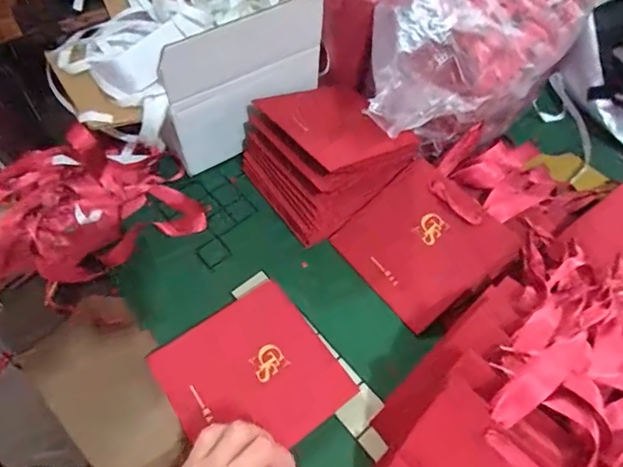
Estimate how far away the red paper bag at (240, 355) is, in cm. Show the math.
Opposite edges: (181, 427), (320, 339)
Physical size ≈ 15.0 cm
Size in pixels = √((320 - 181)² + (427 - 339)²) = 165 px
Focal length ≈ 450 px
Depth = focal length × physical size / size in pixels = 450 × 15.0 / 165 = 40.9 cm
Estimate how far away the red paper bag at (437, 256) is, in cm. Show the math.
Opposite edges: (405, 325), (513, 227)
Physical size ≈ 15.6 cm
Size in pixels = √((513 - 405)² + (325 - 227)²) = 146 px
Depth = focal length × physical size / size in pixels = 450 × 15.6 / 146 = 48.1 cm
